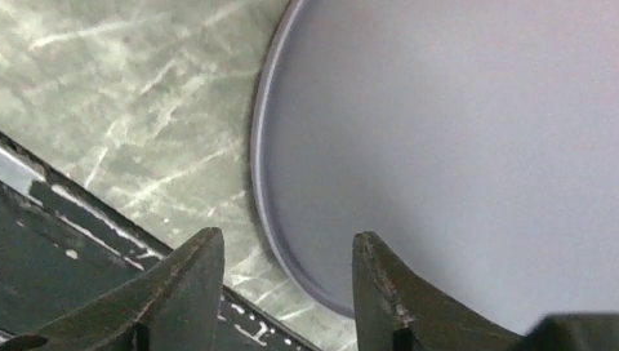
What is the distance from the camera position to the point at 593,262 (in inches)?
6.40

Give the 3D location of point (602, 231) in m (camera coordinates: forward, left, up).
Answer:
(0.161, -0.085, -0.016)

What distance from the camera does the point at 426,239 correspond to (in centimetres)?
19.3

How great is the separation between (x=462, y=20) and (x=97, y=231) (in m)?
0.17

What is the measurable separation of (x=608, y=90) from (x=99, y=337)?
0.15m

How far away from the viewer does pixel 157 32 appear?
0.22m

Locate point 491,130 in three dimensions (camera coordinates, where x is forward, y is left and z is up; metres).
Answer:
(0.179, -0.058, 0.014)

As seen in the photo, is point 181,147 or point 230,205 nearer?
point 181,147

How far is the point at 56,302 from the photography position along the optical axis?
0.23 meters

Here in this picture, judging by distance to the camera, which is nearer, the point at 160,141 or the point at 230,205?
the point at 160,141

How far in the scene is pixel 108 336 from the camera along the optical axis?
3.07 inches

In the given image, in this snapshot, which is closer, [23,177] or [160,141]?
[23,177]

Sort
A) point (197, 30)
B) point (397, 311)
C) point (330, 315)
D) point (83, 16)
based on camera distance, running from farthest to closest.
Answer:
point (330, 315) > point (197, 30) > point (83, 16) > point (397, 311)

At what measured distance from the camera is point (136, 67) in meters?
0.22

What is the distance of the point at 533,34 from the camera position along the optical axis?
179mm

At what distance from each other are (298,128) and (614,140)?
0.12 metres

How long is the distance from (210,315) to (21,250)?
0.407 ft

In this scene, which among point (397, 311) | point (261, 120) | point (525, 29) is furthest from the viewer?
point (261, 120)

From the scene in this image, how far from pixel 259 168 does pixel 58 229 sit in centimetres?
8.8

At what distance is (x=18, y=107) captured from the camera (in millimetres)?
202

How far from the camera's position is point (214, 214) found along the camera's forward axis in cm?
26.0

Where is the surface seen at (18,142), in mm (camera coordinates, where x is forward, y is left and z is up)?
(206, 107, 12)

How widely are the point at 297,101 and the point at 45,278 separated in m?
0.13
